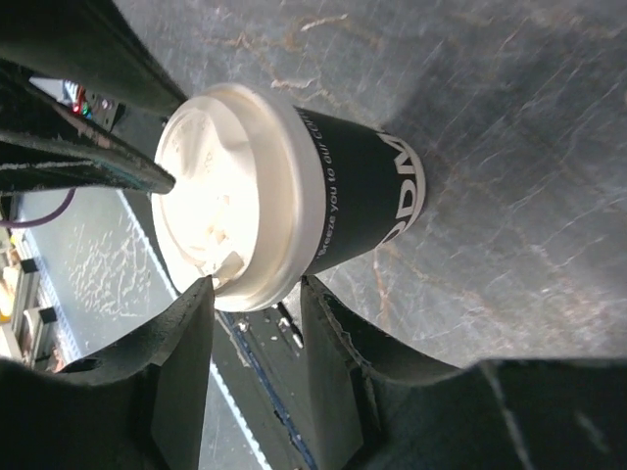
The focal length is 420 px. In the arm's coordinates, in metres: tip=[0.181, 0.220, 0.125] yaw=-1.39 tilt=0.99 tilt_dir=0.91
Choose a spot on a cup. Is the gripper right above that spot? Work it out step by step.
Cup: pixel (296, 193)
Spot straight below the gripper: (256, 284)
Gap right in the image ≈ 0.012 m
Gap up in the image ≈ 0.032 m
Image right, in the arm's axes = (cos(yaw), sin(yaw)) = (cos(-1.39), sin(-1.39)) = (0.180, -0.984)
Image up, in the arm's axes = (-sin(yaw), cos(yaw)) = (0.984, 0.180)
Move = gap right × image right + gap up × image up = 0.012 × (0.180, -0.984) + 0.032 × (0.984, 0.180) = (0.034, -0.006) m
New position = tip + move = (0.181, 0.220) + (0.034, -0.006) = (0.215, 0.214) m
Length of the move = √(0.034² + (-0.006)²) = 0.035 m
Lined up (within 0.02 m)? 0.035 ≥ 0.02, so no
